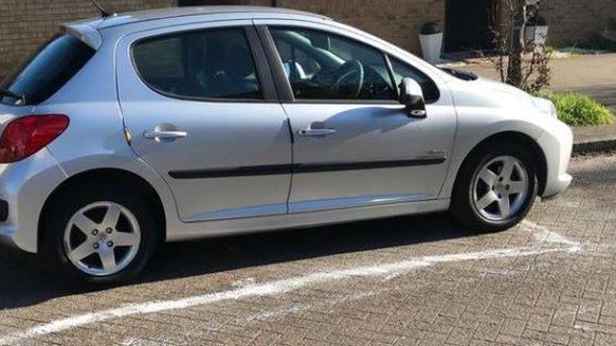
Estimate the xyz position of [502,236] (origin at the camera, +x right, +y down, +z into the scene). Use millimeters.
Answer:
(1335, 441, 6096)

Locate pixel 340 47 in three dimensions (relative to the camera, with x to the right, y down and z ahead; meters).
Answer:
(0.21, -0.81, 5.68)

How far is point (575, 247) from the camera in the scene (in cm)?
587

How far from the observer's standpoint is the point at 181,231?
5246mm

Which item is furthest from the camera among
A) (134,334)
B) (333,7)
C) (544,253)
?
(333,7)

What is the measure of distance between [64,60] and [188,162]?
3.23 ft

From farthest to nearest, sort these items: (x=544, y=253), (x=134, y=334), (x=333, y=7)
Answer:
(x=333, y=7) → (x=544, y=253) → (x=134, y=334)

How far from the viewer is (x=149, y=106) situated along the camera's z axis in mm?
5042

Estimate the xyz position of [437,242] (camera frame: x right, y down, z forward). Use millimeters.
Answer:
(875, 475, 5947)

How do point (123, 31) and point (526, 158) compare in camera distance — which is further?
point (526, 158)

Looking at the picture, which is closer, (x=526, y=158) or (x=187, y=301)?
(x=187, y=301)

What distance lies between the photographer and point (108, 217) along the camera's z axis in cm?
504

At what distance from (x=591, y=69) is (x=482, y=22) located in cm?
277

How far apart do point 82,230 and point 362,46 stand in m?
2.16

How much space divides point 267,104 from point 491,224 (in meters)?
1.88

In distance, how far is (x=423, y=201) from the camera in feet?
19.4

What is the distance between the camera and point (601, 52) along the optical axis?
51.8 ft

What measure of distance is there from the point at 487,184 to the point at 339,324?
1.98m

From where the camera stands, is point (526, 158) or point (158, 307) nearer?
point (158, 307)

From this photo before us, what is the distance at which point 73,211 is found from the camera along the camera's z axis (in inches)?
193

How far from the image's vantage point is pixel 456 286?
5.14 m

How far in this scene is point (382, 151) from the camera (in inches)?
222

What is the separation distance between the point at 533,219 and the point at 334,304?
2267 millimetres
